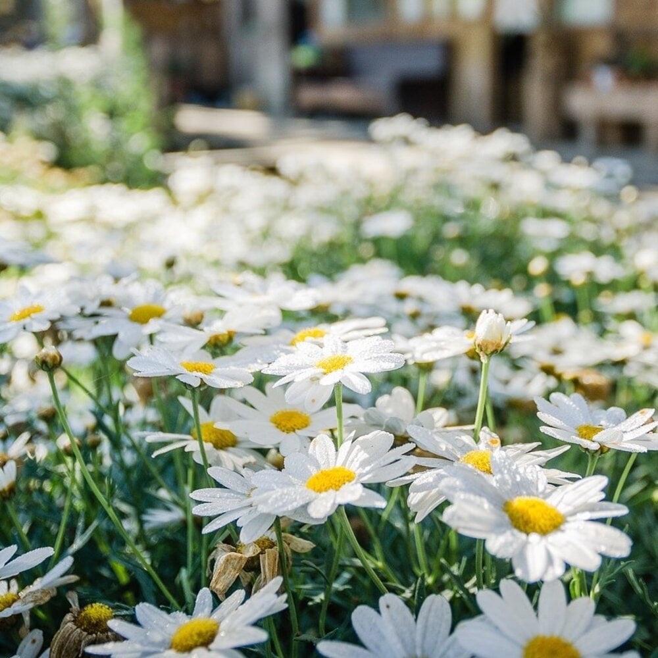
Prompt: Looking at this picture, how long is the daisy flower at column 533, row 518 (centimeters)? Digits only.
Response: 5.3

Prompt: Looking at the daisy bud at column 491, row 333, how wide is it (centimeters)? Digits only.
Response: 1.1

Prompt: Before I go further, how long is the yellow disc floret at column 533, row 515 (centimeters)? Digits only.
Response: 1.7

Prompt: Quick check: width of the green stem at column 102, row 497 (centimeters)? Digits only.
Response: 0.2

